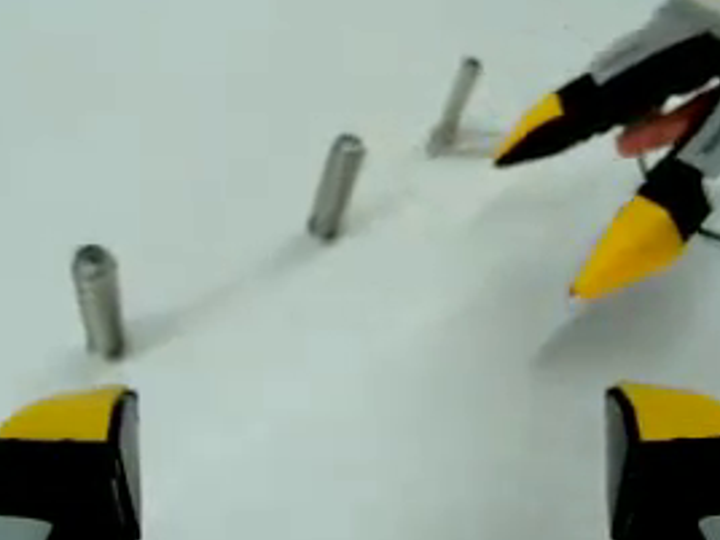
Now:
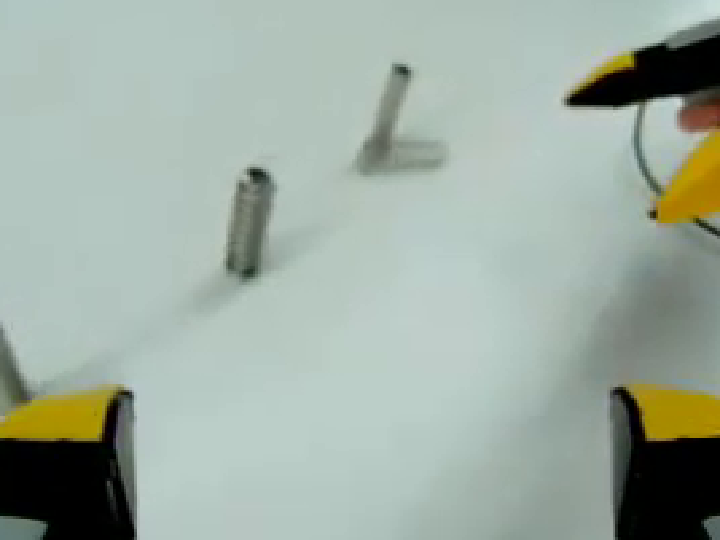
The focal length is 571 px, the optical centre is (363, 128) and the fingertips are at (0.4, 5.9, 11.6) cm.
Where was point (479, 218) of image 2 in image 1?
[536, 202]
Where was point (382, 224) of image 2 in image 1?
[449, 203]
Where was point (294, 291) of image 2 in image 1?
[368, 259]
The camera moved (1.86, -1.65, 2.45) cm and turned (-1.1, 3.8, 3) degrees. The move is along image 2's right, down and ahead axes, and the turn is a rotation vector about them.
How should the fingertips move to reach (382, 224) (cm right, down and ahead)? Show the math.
In image 1: (449, 203)
Lens distortion: small
Corrected for the turn = (449, 203) rotated by (1.1, -3.8, -3) degrees = (414, 188)
Disparity in y = 188 - 224 = -36 px
Pixels from centre = 188 - 128 = 60 px
Depth = (focal length · move down - pixels from centre · move ahead) / disparity = (571 · (-1.65) - 60 · 2.45) / (-36) = (-942.15 - 147) / (-36) = -1089.15 / (-36) = 30.3 cm
Right of the camera = (x - centre x) · depth / focal length = (382 - 363) · 30.3 / 571 = 1.0 cm
Down from the camera = (y - centre y) · depth / focal length = (224 - 128) · 30.3 / 571 = 5.1 cm
Offset = (right, down, depth) - fingertips = (1.0, 5.1, 30.3) - (0.4, 5.9, 11.6) = (0.6, -0.8, 18.7) cm
If I closed now, would that point be between the fingertips? no
